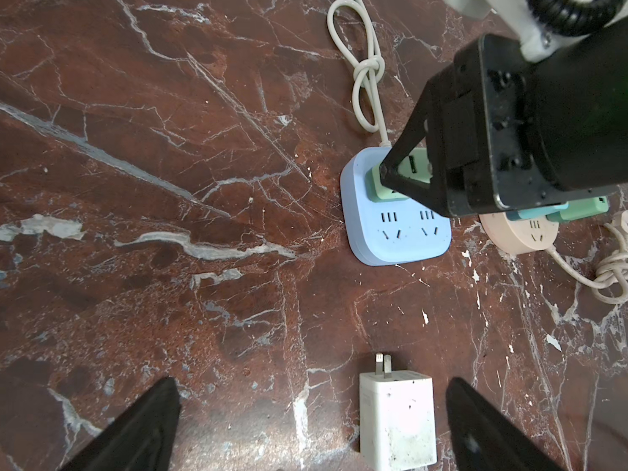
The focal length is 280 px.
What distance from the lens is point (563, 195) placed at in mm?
128

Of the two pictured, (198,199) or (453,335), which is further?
(453,335)

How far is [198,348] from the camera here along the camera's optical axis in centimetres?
20.0

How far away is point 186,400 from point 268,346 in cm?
6.2

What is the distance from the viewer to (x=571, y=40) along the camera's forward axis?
0.372 feet

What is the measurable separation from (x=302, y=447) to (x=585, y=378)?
0.362 m

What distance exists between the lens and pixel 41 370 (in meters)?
0.168

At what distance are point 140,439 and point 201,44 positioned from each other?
0.269 m

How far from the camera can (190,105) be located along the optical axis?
23.0cm

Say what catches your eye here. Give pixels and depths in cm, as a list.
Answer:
- pink socket (527,240): 30.7 cm
- charger (397,420): 21.0 cm

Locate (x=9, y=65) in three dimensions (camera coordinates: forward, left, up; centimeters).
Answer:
(19.1, 20.4, 10.7)

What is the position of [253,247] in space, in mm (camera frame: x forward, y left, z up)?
(227, 48, -9)

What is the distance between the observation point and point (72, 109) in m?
0.199

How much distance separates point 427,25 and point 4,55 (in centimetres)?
41.5

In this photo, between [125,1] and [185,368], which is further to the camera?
[125,1]

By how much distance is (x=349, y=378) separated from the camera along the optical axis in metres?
0.236

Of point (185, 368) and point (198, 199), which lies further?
point (198, 199)

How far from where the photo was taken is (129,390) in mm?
181
